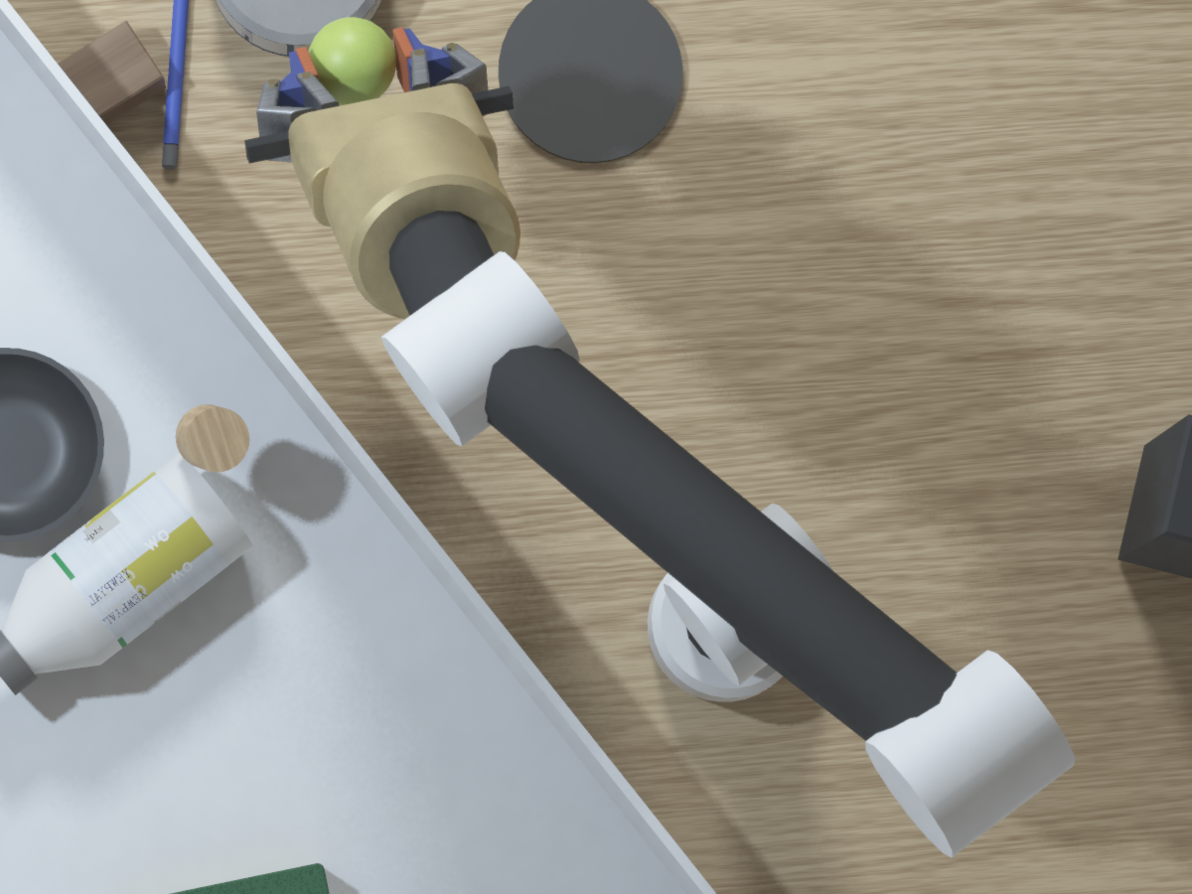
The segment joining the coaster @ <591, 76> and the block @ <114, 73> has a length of 0.2m.
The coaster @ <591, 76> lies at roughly 2.0m from the camera.
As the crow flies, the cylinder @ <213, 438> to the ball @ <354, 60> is 0.2m.
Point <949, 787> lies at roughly 1.6m from the camera.
